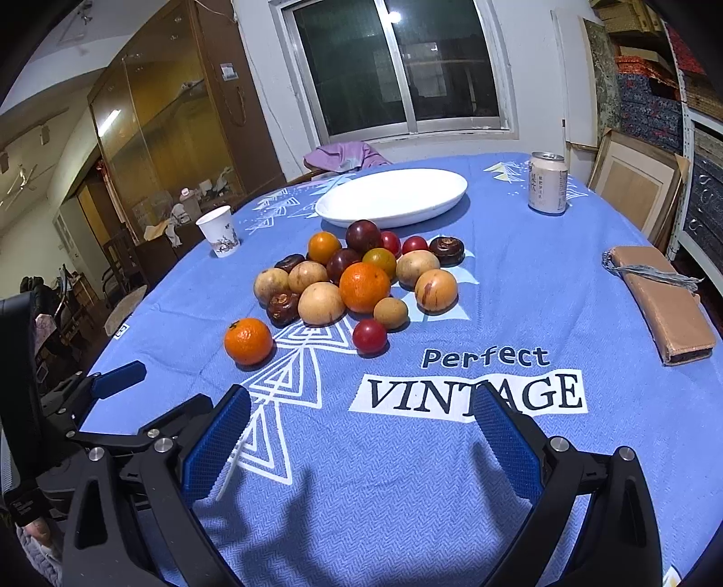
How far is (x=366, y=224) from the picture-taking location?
30.0cm

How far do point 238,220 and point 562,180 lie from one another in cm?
72.0

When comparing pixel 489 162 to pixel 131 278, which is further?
pixel 131 278

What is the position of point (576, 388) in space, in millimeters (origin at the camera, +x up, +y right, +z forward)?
(-57, 150, 147)

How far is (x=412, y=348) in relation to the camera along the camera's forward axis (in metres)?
0.221

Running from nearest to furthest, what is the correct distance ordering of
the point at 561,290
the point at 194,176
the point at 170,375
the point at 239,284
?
the point at 561,290, the point at 170,375, the point at 239,284, the point at 194,176

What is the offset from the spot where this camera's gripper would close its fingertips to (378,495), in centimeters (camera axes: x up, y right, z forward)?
(-7.2, 0.8, 0.6)

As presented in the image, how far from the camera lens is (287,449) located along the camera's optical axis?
16.9 centimetres

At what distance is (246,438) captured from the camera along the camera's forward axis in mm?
179

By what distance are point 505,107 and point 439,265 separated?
152.6 cm

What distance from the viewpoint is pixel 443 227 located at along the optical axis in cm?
36.7

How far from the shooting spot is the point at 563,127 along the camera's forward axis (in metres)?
0.973

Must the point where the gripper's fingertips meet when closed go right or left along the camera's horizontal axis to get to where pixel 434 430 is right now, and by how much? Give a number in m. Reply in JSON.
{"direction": "right", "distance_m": 0.043}

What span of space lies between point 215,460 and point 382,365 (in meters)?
0.155

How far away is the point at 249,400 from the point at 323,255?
0.739 feet

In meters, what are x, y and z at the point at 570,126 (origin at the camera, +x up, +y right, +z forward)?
(0.983, 1.117, 0.939)

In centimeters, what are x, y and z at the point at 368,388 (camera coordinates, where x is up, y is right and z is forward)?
(-6.0, 0.4, 20.0)

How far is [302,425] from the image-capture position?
18.0cm

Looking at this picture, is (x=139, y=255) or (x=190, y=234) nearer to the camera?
(x=190, y=234)

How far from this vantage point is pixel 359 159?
114.7cm

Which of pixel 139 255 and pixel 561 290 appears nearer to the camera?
pixel 561 290

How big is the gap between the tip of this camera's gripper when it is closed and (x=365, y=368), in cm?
8.8

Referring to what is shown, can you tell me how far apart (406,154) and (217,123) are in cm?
102.5

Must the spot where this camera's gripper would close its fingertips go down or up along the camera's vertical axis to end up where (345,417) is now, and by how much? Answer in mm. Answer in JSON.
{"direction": "down", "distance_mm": 39}

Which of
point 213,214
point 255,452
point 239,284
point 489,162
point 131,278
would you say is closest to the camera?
point 255,452

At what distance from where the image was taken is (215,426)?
7.8cm

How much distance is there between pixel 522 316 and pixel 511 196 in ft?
1.027
